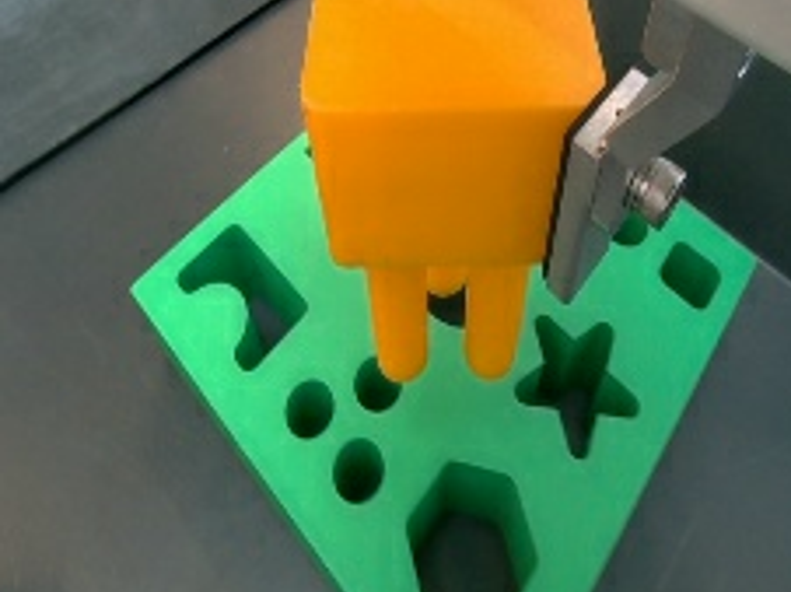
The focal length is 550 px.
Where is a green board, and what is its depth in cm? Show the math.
Pixel: (533, 478)
Opposite edges: (165, 259), (635, 501)
Apparent size = √((635 - 165)² + (501 - 259)²) = 529 px
Actual size ≈ 23.8 cm
Depth = focal length × actual size / apparent size = 550 × 23.8 / 529 = 24.7 cm
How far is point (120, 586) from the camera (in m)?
0.253
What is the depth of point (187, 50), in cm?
41.6
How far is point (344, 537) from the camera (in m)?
0.218
